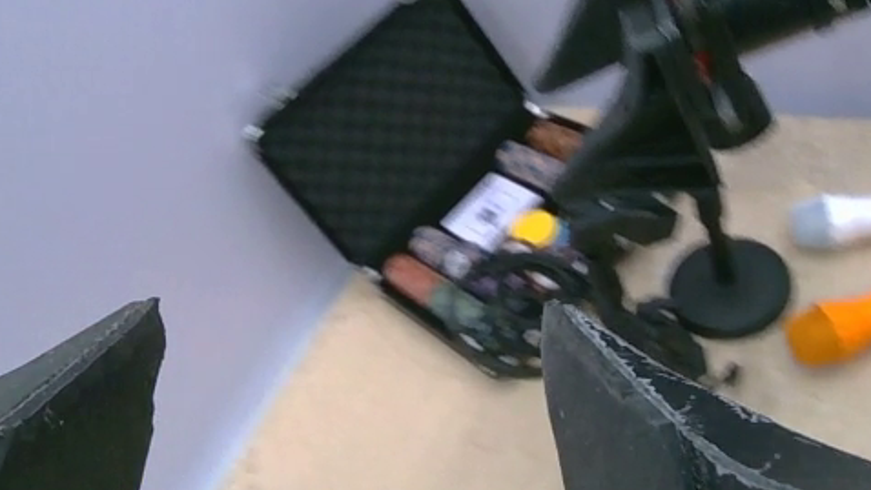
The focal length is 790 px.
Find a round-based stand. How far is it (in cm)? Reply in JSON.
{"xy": [726, 308], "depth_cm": 69.6}
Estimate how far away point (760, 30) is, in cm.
32.3
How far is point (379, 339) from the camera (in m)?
0.860
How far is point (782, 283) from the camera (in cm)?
69.2
